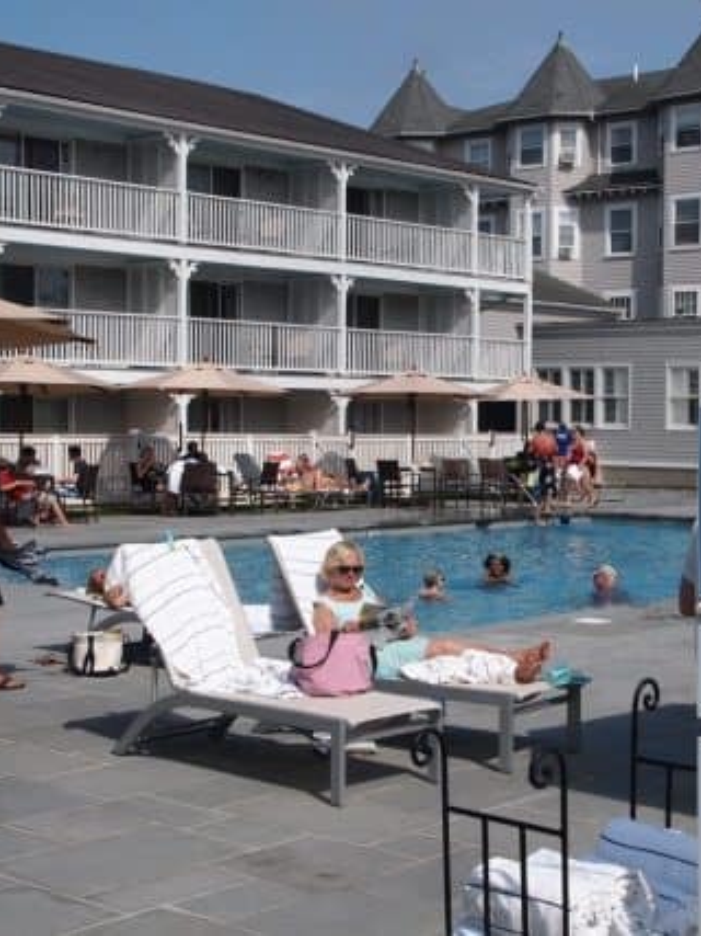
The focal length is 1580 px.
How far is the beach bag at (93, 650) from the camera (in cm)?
1000.8
